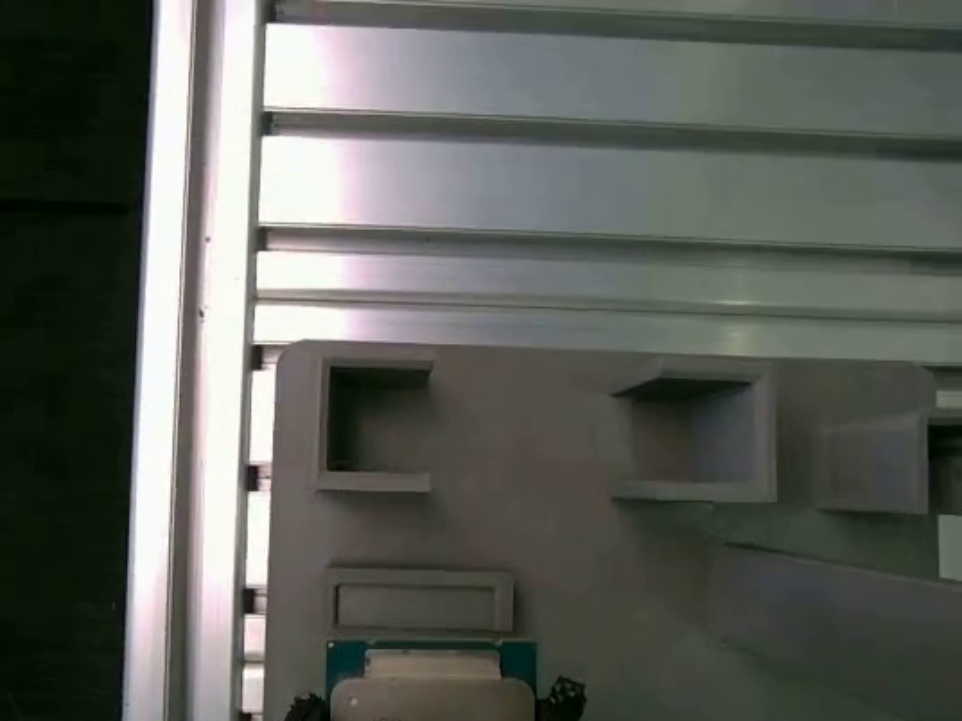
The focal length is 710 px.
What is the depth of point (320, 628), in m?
0.225
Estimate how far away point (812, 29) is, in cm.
24.5
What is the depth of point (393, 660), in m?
0.158
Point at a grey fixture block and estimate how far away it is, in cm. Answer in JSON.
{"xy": [700, 411], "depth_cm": 22.2}
